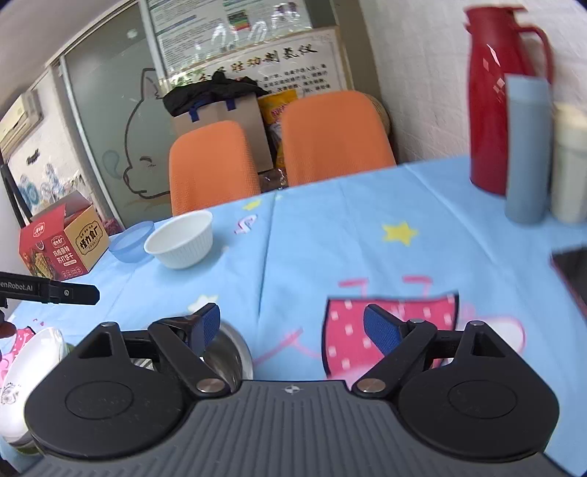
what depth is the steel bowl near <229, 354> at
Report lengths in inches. 7.2 in.
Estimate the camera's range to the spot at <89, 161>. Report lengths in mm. 1425 mm.
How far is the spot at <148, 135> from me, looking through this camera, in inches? 53.5 in.
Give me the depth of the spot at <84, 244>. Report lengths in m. 0.457 m.
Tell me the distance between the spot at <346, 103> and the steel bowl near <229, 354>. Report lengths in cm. 90.4 cm.
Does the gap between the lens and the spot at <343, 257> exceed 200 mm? Yes.
